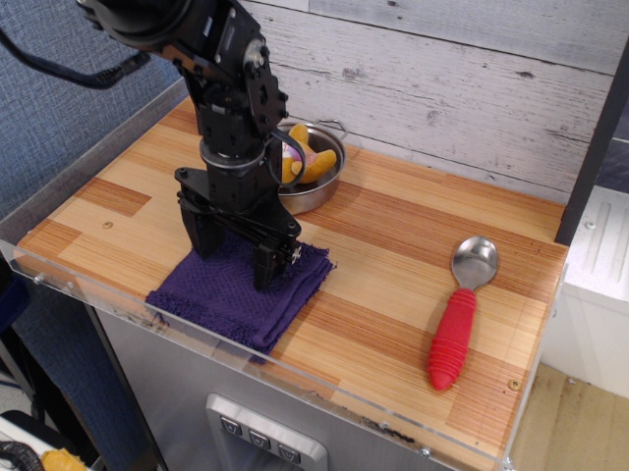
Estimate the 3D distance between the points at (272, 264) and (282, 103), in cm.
10.6
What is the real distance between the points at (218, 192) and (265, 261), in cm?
5.5
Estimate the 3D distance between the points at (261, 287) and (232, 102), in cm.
14.0
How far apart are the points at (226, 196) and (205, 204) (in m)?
0.043
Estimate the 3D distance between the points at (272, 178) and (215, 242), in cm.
8.2
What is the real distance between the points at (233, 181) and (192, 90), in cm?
5.9
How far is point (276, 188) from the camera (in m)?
0.406
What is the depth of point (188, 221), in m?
0.420
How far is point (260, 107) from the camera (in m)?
0.335
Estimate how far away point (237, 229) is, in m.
0.409
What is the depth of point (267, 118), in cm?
34.8
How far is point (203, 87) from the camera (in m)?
0.351
